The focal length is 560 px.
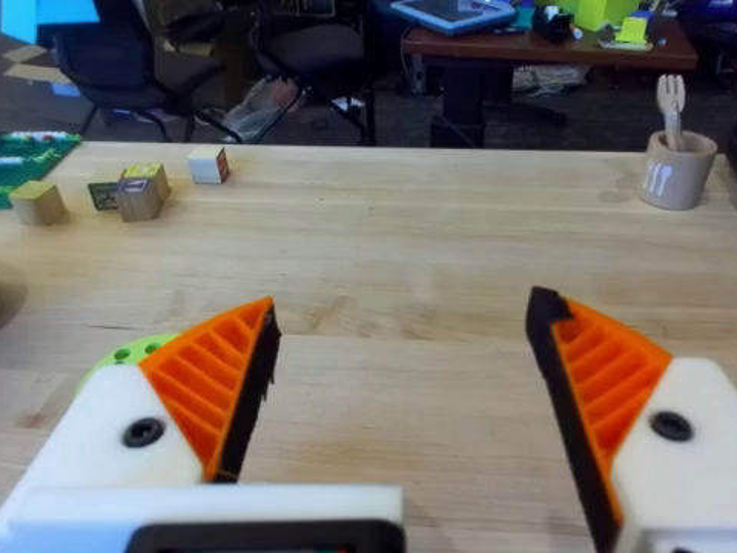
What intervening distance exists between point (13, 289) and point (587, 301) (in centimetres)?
47.0

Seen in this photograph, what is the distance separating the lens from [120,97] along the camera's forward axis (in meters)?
2.098

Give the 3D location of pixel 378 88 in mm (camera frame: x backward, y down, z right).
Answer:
(-3282, -1105, 60)

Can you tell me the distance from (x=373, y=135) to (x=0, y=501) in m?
2.368

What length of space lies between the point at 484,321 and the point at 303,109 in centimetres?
272.0

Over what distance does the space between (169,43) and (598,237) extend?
2.394 m

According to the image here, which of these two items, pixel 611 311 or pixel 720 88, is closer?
pixel 611 311

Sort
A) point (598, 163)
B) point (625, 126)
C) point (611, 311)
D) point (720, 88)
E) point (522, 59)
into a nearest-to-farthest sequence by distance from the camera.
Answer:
1. point (611, 311)
2. point (598, 163)
3. point (522, 59)
4. point (625, 126)
5. point (720, 88)

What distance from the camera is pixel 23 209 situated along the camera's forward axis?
0.549 metres

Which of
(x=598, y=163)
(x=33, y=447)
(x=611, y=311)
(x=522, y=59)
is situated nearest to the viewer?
(x=33, y=447)

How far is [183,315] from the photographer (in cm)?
44.5

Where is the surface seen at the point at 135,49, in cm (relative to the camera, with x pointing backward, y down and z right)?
(-196.8, -78.4, -80.2)

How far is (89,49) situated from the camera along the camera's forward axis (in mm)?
1962

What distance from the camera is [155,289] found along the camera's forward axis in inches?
18.60

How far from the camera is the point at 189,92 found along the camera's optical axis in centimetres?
223.3

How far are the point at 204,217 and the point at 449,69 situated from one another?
1099mm

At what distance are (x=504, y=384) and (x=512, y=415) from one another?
0.025 metres

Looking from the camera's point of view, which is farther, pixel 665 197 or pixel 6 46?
pixel 6 46

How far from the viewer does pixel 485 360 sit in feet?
1.293

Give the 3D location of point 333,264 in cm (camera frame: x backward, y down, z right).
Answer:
(-48.9, -1.0, -3.0)

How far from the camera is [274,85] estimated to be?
2.897 metres

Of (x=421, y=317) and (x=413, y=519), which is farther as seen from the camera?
(x=421, y=317)

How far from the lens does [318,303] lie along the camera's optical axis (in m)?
0.449
